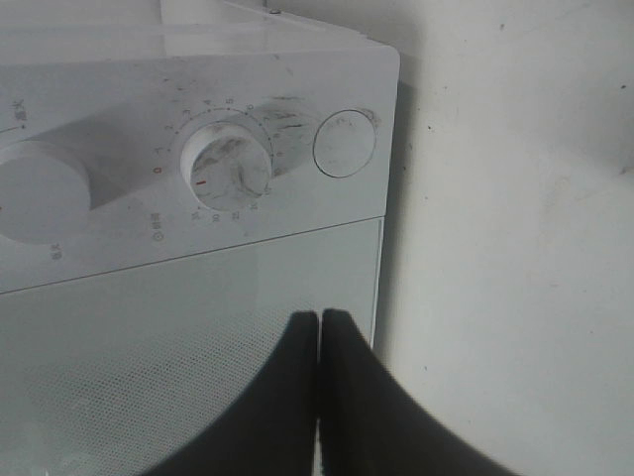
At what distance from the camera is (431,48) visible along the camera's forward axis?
0.806 feet

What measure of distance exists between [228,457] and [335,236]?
0.213 meters

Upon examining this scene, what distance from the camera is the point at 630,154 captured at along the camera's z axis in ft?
0.526

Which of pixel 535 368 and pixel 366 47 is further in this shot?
pixel 366 47

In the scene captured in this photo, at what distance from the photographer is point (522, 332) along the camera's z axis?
21.8 centimetres

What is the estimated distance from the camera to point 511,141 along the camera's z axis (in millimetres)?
206

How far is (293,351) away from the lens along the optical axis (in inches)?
3.71

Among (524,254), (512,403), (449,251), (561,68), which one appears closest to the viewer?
(561,68)

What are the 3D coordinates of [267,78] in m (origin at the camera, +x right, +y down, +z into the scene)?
(-0.022, -0.062, 0.221)

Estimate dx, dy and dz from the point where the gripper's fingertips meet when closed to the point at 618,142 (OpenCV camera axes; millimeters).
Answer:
(98, -56, 43)

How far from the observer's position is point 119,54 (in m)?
0.199

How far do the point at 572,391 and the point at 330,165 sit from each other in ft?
0.475

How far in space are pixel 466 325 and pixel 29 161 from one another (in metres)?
0.209

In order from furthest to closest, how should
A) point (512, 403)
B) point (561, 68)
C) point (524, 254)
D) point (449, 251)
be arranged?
point (449, 251)
point (512, 403)
point (524, 254)
point (561, 68)

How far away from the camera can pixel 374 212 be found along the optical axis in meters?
0.278

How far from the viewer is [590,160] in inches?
6.84

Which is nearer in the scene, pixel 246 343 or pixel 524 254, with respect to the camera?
pixel 524 254

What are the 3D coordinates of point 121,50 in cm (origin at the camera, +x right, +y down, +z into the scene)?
(-8.1, -7.0, 20.7)

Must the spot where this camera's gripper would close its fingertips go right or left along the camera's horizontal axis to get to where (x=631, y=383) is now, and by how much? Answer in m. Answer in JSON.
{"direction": "right", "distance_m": 0.109}

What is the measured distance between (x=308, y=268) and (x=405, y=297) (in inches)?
2.74

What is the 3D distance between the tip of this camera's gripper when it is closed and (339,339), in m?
0.022

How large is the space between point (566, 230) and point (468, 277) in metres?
0.067

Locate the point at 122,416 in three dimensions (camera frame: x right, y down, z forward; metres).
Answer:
(-0.103, 0.105, 0.265)

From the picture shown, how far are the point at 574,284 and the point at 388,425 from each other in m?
0.146

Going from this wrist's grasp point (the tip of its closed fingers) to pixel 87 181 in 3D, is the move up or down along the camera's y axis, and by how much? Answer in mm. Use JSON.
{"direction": "up", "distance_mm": 45}

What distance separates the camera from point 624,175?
16.3 centimetres

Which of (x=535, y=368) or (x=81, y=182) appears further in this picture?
(x=535, y=368)
